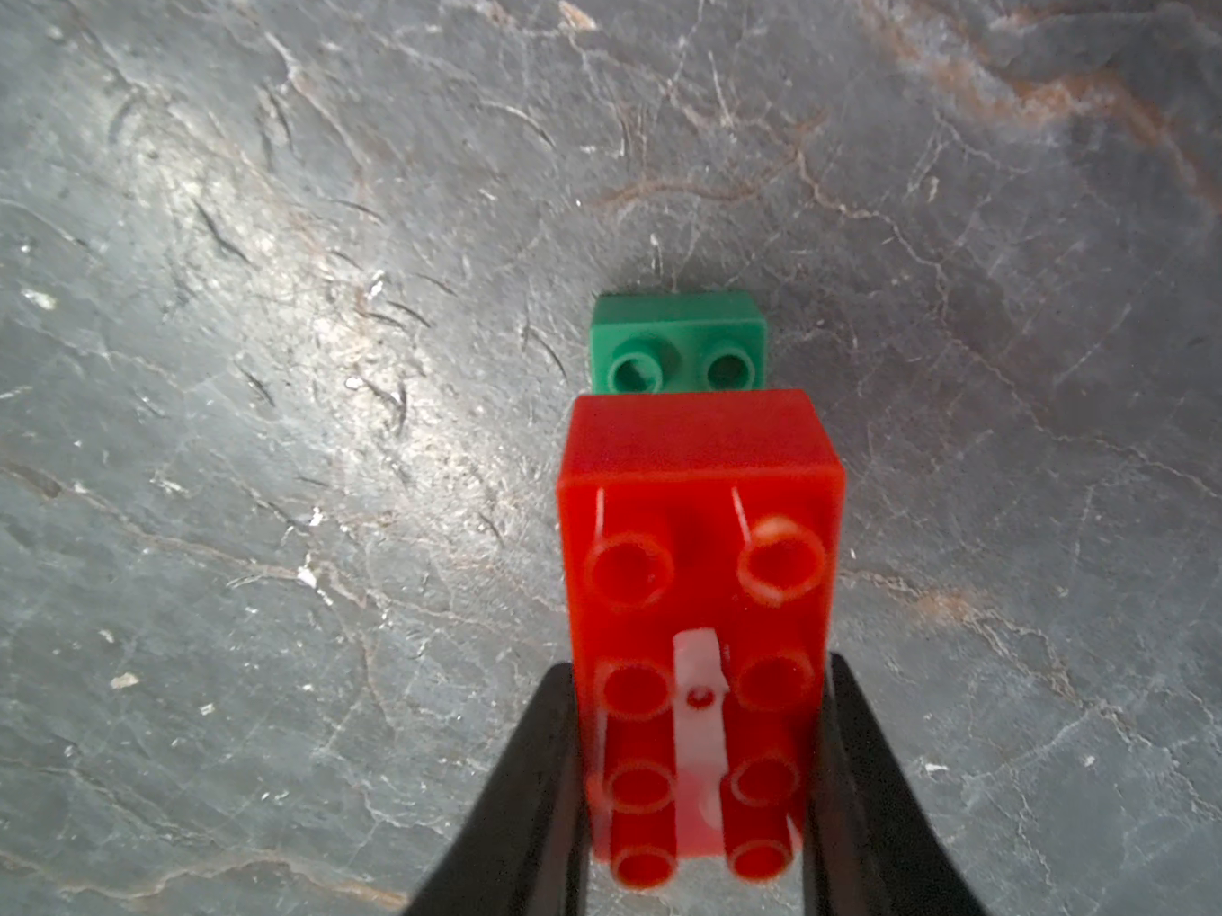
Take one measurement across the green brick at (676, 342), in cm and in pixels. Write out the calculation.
Actual size ≈ 3.1 cm
Opposite edges: (590, 344), (765, 341)
Apparent size = √((765 − 590)² + (344 − 341)²) = 175 px
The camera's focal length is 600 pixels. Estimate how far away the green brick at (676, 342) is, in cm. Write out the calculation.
Depth = focal length × actual size / apparent size = 600 × 3.1 / 175 = 10.6 cm
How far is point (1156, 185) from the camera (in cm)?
12.5
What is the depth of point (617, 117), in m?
0.113
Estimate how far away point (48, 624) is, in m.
0.139
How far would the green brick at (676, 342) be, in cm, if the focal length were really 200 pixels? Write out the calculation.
Depth = focal length × actual size / apparent size = 200 × 3.1 / 175 = 3.5 cm
